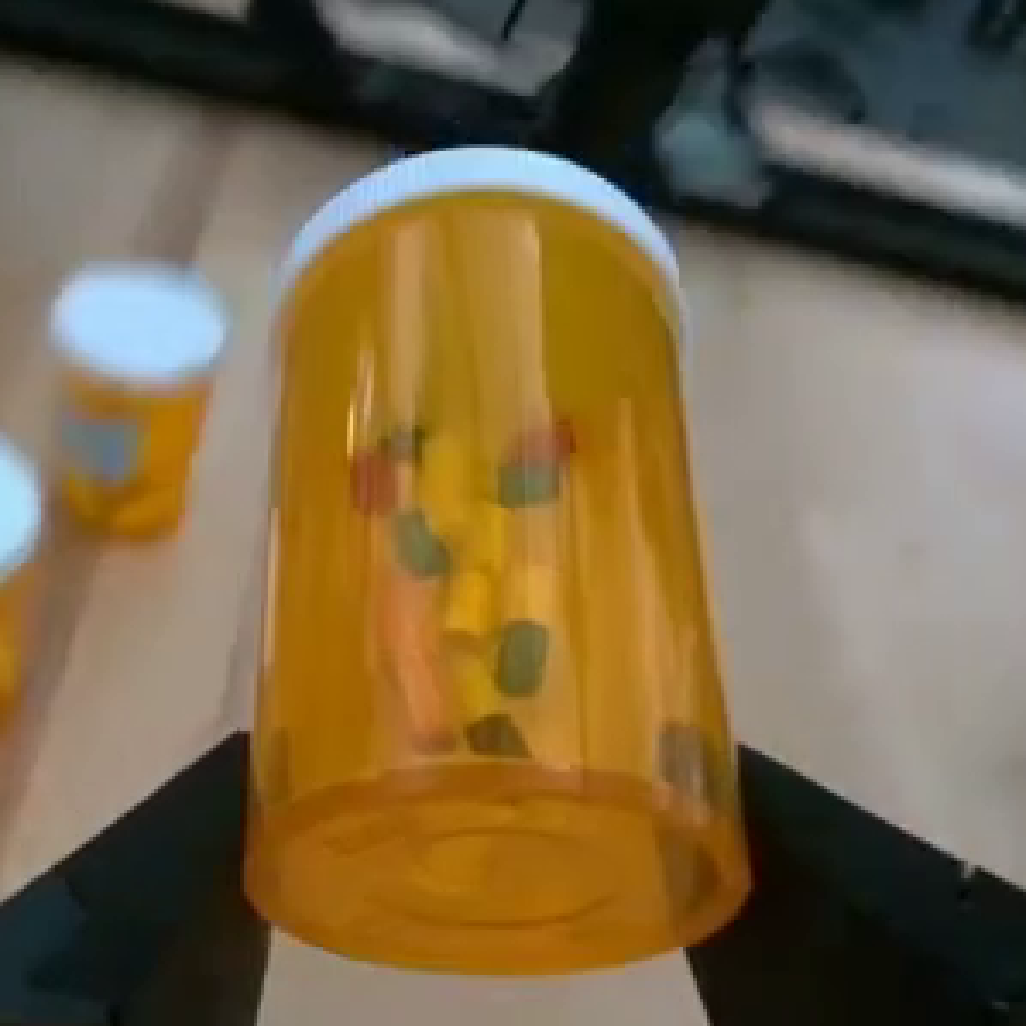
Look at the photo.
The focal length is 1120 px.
A gripper closing on the orange medicine bottle at (499, 832) needs an opening of about 1.4 inches.
End to end, the orange medicine bottle at (499, 832) spans about 3.0 inches.
The orange medicine bottle at (499, 832) lies at roughly 3.1 inches from the camera.
